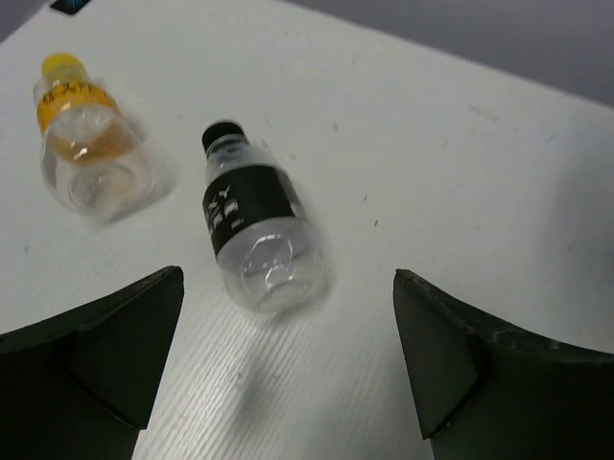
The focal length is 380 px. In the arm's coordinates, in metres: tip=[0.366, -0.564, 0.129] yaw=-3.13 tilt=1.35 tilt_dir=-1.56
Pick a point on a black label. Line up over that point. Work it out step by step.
Black label: pixel (251, 199)
Spot straight below the gripper: (293, 332)
Gap right in the picture ≈ -0.023 m
Gap up in the picture ≈ 0.062 m
Picture right, in the arm's axes = (cos(yaw), sin(yaw)) = (cos(-3.13), sin(-3.13)) = (-1.000, -0.012)
Picture up, in the arm's axes = (-sin(yaw), cos(yaw)) = (0.012, -1.000)
Move = gap right × picture right + gap up × picture up = -0.023 × (-1.000, -0.012) + 0.062 × (0.012, -1.000) = (0.024, -0.062) m
New position = tip + move = (0.366, -0.564) + (0.024, -0.062) = (0.390, -0.626) m
Distance to move = √(0.024² + (-0.062)²) = 0.066 m
Lined up to begin with (within 0.02 m)? 0.066 ≥ 0.02, so no
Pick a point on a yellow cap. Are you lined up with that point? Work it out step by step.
Yellow cap: pixel (60, 63)
Spot straight below the gripper: (293, 332)
Gap right in the picture ≈ -0.183 m
Gap up in the picture ≈ 0.195 m
Picture right, in the arm's axes = (cos(yaw), sin(yaw)) = (cos(-3.13), sin(-3.13)) = (-1.000, -0.012)
Picture up, in the arm's axes = (-sin(yaw), cos(yaw)) = (0.012, -1.000)
Move = gap right × picture right + gap up × picture up = -0.183 × (-1.000, -0.012) + 0.195 × (0.012, -1.000) = (0.185, -0.193) m
New position = tip + move = (0.366, -0.564) + (0.185, -0.193) = (0.551, -0.757) m
Distance to move = √(0.185² + (-0.193)²) = 0.267 m
Lined up (within 0.02 m)? 0.267 ≥ 0.02, so no
